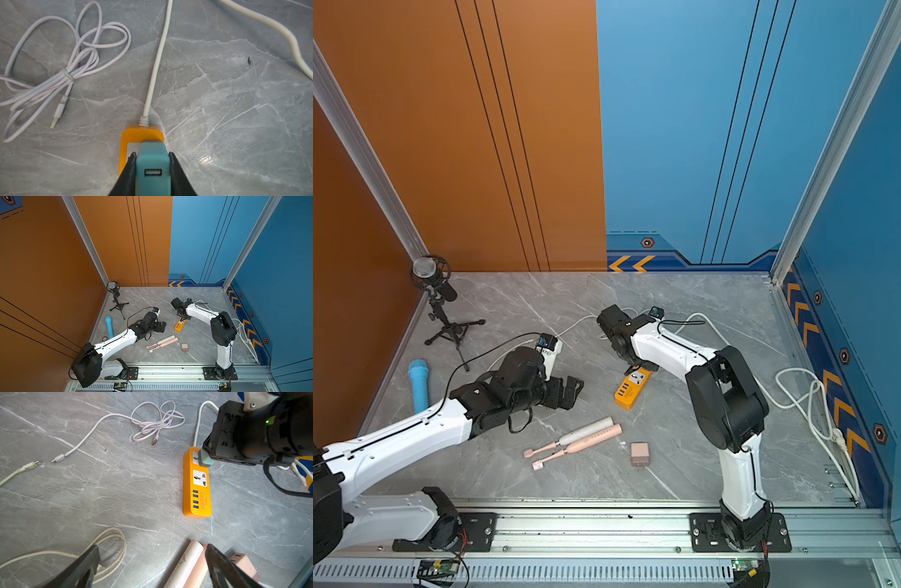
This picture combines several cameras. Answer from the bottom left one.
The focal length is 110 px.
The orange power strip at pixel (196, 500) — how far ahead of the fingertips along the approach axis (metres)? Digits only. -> 0.128
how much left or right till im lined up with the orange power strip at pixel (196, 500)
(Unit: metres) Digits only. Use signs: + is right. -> 0.089
